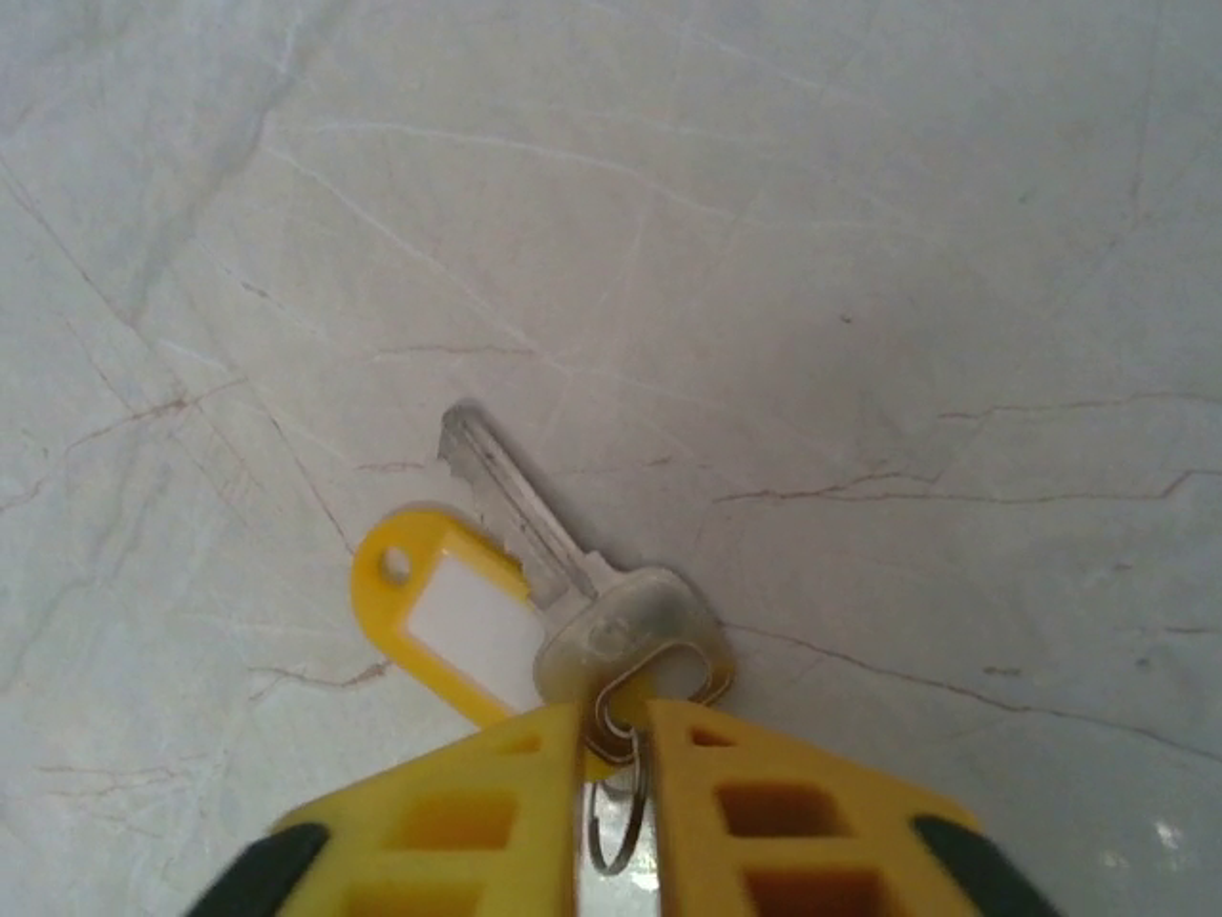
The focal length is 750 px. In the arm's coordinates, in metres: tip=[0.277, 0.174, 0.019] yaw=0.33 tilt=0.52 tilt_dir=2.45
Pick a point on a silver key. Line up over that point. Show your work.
Silver key: at (613, 619)
Going straight down, the gripper lands at: (628, 724)
Error right in the picture: about -0.001 m
Error up in the picture: about 0.014 m
Picture right, in the arm's axes = (cos(yaw), sin(yaw)) = (cos(0.33), sin(0.33)) = (0.946, 0.324)
Picture up, in the arm's axes = (-sin(yaw), cos(yaw)) = (-0.324, 0.946)
Move = error right * picture right + error up * picture up = -0.001 * (0.946, 0.324) + 0.014 * (-0.324, 0.946) = (-0.005, 0.013) m
New position = tip + move = (0.277, 0.174) + (-0.005, 0.013) = (0.272, 0.187) m
Length of the move = sqrt((-0.005)^2 + 0.013^2) = 0.014 m
Lined up before the move (within 0.02 m)? 0.014 < 0.02, so yes
